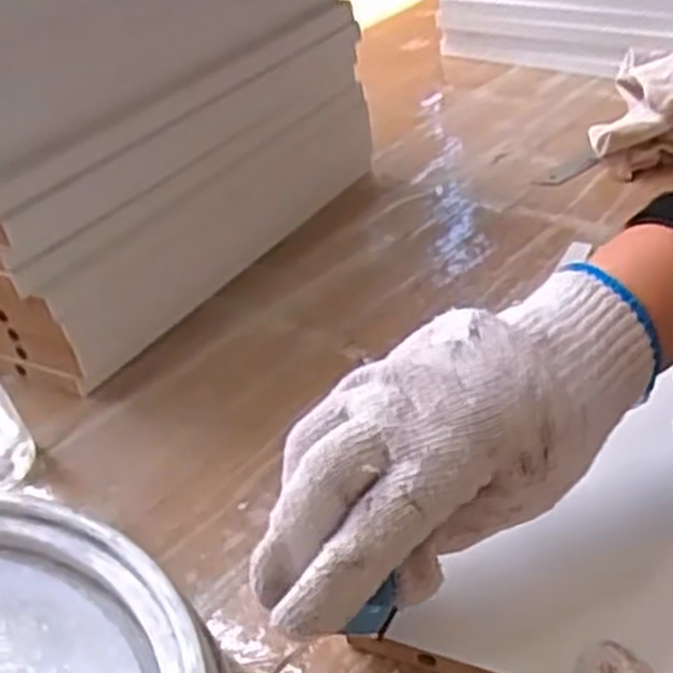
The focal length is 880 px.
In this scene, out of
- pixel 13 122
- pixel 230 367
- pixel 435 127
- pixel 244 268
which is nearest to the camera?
pixel 13 122

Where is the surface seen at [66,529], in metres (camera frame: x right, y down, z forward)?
(-0.107, 0.079, 0.364)

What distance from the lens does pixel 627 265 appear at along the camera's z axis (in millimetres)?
318

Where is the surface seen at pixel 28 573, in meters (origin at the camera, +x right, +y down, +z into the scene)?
(-0.123, 0.096, 0.362)

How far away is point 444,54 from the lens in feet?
2.957

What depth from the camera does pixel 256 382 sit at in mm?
486

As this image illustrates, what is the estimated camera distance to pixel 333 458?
276mm

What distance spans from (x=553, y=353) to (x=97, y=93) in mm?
299

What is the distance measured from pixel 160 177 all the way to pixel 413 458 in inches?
12.11

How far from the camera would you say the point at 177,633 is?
30.6cm

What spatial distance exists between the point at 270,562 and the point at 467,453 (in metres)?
0.077

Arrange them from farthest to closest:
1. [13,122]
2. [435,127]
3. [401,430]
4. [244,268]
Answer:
[435,127], [244,268], [13,122], [401,430]

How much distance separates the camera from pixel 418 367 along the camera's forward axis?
0.934 feet

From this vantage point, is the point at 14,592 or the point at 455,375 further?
the point at 14,592

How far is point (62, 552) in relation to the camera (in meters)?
0.360

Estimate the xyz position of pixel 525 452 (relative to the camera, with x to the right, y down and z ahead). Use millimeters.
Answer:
(60, 36, 275)

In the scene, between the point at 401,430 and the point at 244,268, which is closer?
the point at 401,430

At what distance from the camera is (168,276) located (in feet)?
1.770

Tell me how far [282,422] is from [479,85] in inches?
19.10

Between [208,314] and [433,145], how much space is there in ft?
0.886

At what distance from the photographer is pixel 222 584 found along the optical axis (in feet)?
1.208

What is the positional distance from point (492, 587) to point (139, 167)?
1.017 ft
